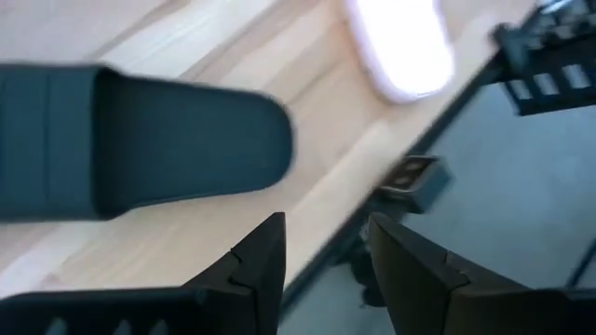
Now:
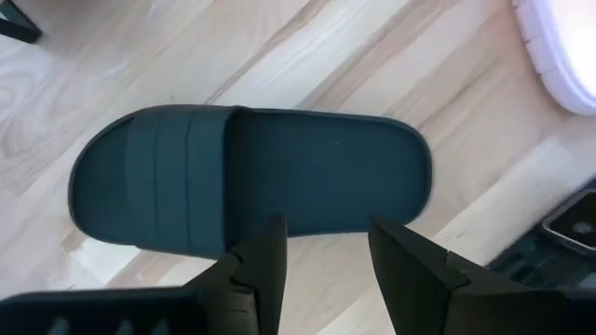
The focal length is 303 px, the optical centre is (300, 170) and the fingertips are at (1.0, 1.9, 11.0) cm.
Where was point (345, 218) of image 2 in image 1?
[218, 182]
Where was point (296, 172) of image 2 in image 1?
[171, 138]
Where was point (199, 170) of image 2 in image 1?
[63, 125]
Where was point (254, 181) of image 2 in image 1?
[127, 147]
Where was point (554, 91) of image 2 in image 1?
[378, 85]
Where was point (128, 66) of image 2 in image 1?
out of view
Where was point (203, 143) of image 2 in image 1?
[68, 97]
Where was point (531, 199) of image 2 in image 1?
[371, 167]
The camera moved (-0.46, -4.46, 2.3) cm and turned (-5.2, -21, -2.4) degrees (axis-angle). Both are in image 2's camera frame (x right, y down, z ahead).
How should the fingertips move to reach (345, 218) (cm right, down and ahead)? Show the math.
Match in image 1: (218, 182)
Lens distortion: small
With the camera's turn undone = (218, 182) rotated by (5.2, 21, 2.4) degrees = (331, 153)
Shift in y = 153 − 218 = -65 px
Pixels from centre = 153 − 170 = -17 px
Depth = (focal length × move down − pixels from centre × move ahead) / shift = (303 × (-4.46) − (-17) × 2.3) / (-65) = (-1351.38 − (-39.1)) / (-65) = -1312.28 / (-65) = 20.2 cm
Right of the camera = (x − centre x) × depth / focal length = (345 − 300) × 20.2 / 303 = 3.0 cm
Down from the camera = (y − centre y) × depth / focal length = (218 − 170) × 20.2 / 303 = 3.2 cm
From the fingertips = (right, down, depth) − fingertips = (3.0, 3.2, 20.2) − (1.0, 1.9, 11.0) = (2.0, 1.3, 9.2) cm
Would the fingertips close on that exact spot? no
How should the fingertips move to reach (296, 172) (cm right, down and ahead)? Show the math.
Match in image 1: (171, 138)
Lens distortion: small
With the camera's turn undone = (171, 138) rotated by (5.2, 21, 2.4) degrees = (290, 110)
Shift in y = 110 − 172 = -62 px
Pixels from centre = 110 − 170 = -60 px
Depth = (focal length × move down − pixels from centre × move ahead) / shift = (303 × (-4.46) − (-60) × 2.3) / (-62) = (-1351.38 − (-138)) / (-62) = -1213.38 / (-62) = 19.6 cm
Right of the camera = (x − centre x) × depth / focal length = (296 − 300) × 19.6 / 303 = -0.3 cm
Down from the camera = (y − centre y) × depth / focal length = (172 − 170) × 19.6 / 303 = 0.1 cm
From the fingertips = (right, down, depth) − fingertips = (-0.3, 0.1, 19.6) − (1.0, 1.9, 11.0) = (-1.3, -1.8, 8.6) cm
Would the fingertips close on that exact spot? no
